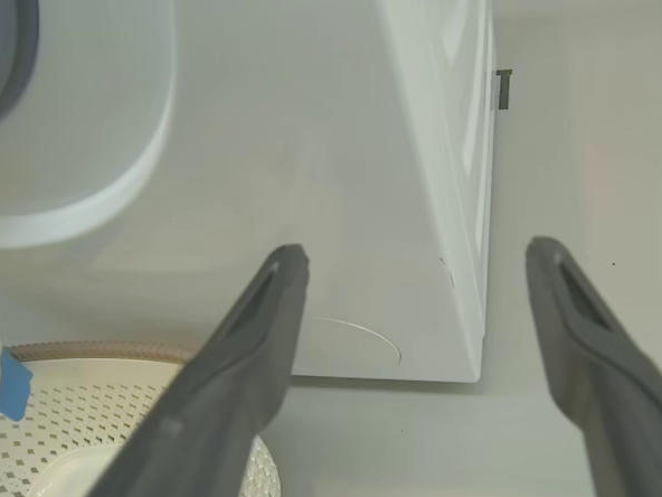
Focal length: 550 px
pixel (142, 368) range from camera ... 428 mm
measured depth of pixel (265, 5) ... 187 mm
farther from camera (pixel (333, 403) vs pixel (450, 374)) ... pixel (333, 403)
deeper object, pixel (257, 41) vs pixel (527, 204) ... pixel (527, 204)
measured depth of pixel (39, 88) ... 292 mm
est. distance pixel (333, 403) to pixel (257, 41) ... 353 mm
